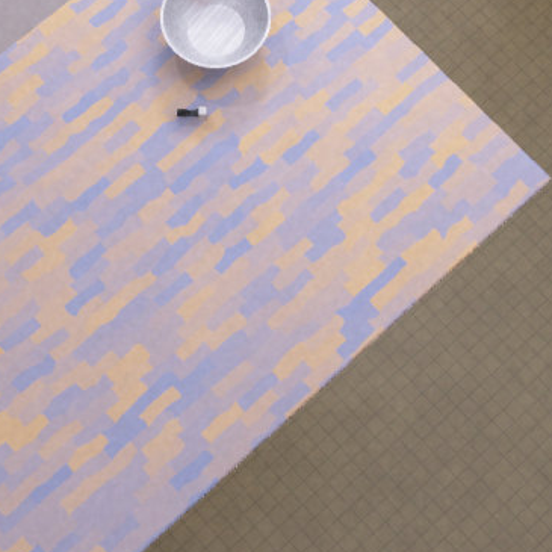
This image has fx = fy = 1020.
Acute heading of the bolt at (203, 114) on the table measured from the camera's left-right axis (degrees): 0 degrees
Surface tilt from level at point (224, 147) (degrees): 0 degrees
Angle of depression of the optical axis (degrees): 77 degrees
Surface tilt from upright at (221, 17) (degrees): 90 degrees
